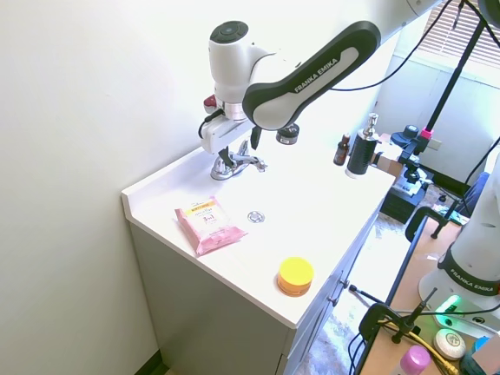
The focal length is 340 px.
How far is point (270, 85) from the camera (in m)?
0.575
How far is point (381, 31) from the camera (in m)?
0.503
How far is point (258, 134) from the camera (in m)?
0.875
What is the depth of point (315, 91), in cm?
56.3
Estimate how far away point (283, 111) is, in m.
0.588
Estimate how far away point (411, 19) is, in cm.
50.9
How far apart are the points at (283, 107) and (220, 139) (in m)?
0.226
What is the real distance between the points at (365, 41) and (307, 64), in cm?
9.0
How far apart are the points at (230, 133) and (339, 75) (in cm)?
31.2
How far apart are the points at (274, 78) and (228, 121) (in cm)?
19.1
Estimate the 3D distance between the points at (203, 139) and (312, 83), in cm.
29.6
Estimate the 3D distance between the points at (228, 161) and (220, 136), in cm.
11.1
